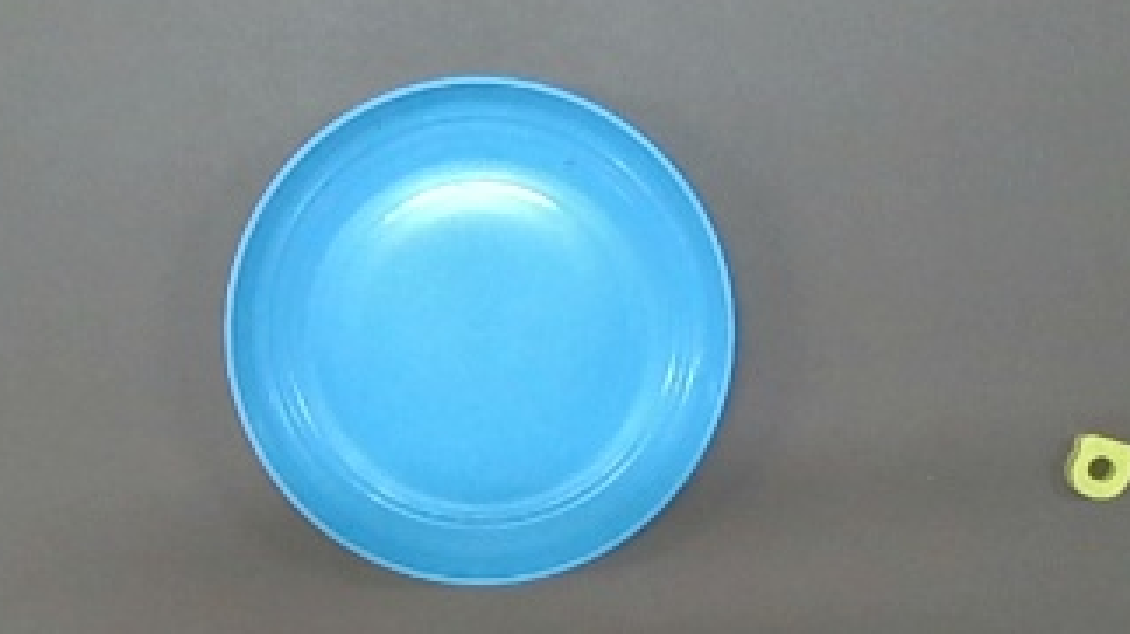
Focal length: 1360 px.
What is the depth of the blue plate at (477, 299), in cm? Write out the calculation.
Actual size ≈ 19.7 cm
Edge pixels: (481, 78), (481, 583)
Size in the image = 583 - 78 = 505 px
Distance from the camera = focal length × actual size / size in the image = 1360 × 19.7 / 505 = 53.1 cm
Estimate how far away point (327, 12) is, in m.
0.53
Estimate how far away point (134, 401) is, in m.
0.56
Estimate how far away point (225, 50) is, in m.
0.53
